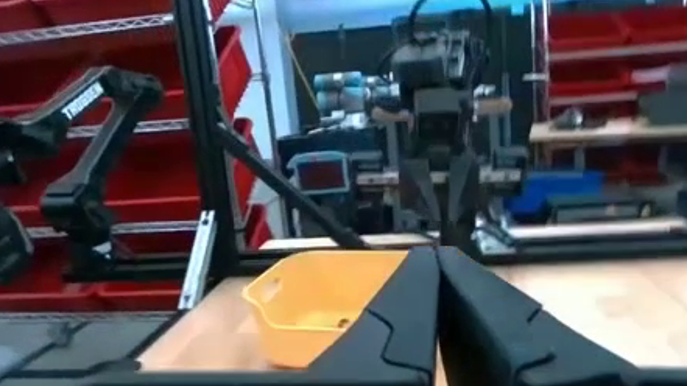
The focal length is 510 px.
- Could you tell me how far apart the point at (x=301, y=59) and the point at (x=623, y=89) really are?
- roughly 238 centimeters
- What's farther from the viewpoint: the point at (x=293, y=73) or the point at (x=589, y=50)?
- the point at (x=293, y=73)
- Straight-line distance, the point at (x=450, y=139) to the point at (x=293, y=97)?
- roughly 363 centimeters
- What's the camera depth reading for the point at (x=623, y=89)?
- roughly 314 centimeters
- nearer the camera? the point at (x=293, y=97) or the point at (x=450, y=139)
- the point at (x=450, y=139)
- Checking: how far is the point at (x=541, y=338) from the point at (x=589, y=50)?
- roughly 371 centimeters
